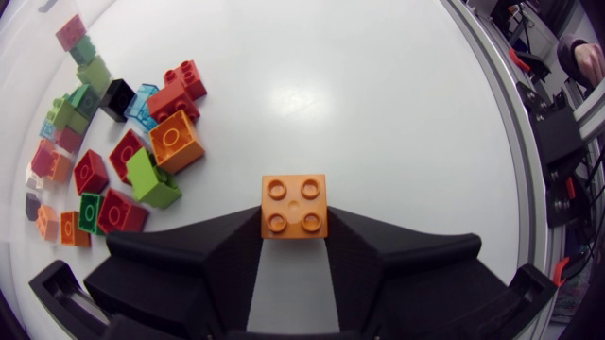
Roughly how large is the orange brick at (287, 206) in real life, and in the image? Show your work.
Physical span ≈ 3.1 cm
Edges: (261, 206), (326, 206)
Span in pixels = 326 − 261 = 65 px
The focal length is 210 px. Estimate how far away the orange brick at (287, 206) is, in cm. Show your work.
Depth = focal length × physical span ÷ span in pixels = 210 × 3.1 ÷ 65 = 10.0 cm
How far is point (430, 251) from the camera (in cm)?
3.7
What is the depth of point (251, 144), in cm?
14.9
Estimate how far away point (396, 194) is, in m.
0.132
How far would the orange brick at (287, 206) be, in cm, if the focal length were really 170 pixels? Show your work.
Depth = focal length × physical span ÷ span in pixels = 170 × 3.1 ÷ 65 = 8.1 cm
